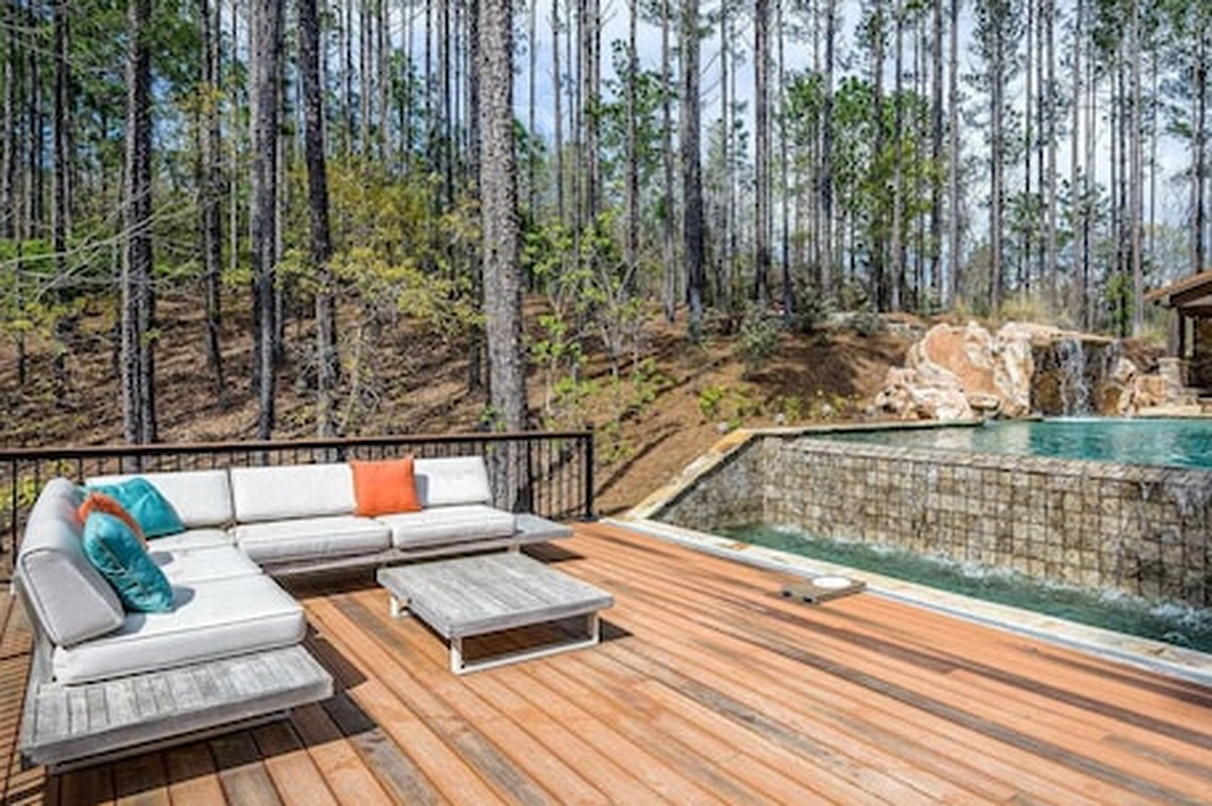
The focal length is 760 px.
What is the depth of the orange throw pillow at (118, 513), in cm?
327.1
